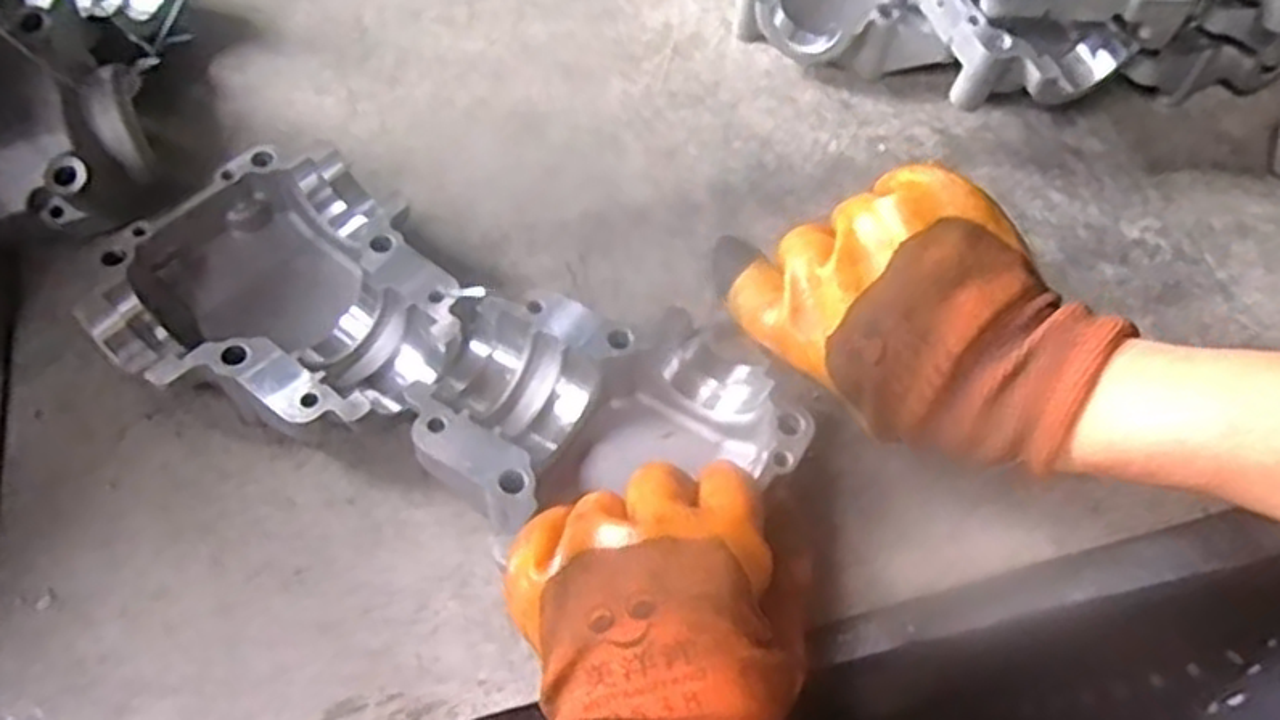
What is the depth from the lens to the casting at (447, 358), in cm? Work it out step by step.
Edges: (170, 210), (771, 482)
Physical span parallel to the image plane: about 28.9 cm
Span in the image = sqrt((771 - 170)^2 + (482 - 210)^2) = 660 px
Focal length: about 970 px
Depth = focal length * physical span / span in the image = 970 * 28.9 / 660 = 42.5 cm
